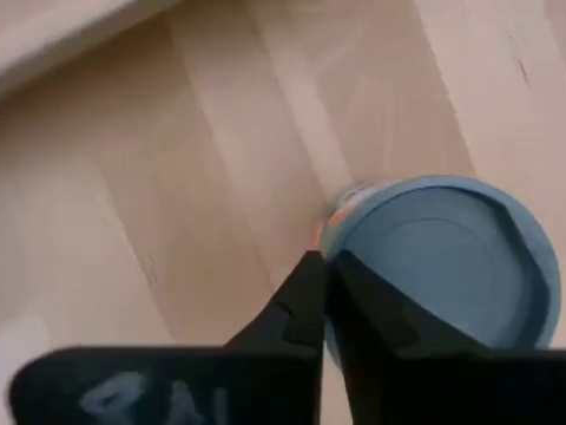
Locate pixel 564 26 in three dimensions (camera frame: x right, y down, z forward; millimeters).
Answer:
(104, -69, 139)

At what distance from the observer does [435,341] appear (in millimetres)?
60

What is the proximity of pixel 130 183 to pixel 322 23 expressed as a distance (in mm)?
93

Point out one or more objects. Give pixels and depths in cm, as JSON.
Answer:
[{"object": "upright can", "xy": [442, 266], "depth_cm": 10.6}]

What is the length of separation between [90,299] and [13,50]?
0.09 m

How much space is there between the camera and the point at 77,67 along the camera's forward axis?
14.3 centimetres

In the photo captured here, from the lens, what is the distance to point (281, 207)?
5.79 inches

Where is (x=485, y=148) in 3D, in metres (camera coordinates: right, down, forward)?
(0.077, -0.024, 0.144)

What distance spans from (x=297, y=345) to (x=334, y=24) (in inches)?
4.79

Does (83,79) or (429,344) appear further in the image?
(83,79)

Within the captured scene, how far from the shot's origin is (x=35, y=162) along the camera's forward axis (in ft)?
0.48

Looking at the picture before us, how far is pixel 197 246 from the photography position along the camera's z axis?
14.9cm

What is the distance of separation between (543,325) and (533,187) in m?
0.06

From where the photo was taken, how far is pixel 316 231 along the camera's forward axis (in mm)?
148

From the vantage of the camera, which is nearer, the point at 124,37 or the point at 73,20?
the point at 73,20

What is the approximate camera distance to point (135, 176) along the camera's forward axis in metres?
0.15

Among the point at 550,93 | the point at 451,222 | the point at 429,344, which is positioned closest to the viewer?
the point at 429,344

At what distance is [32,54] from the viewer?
4.28 inches
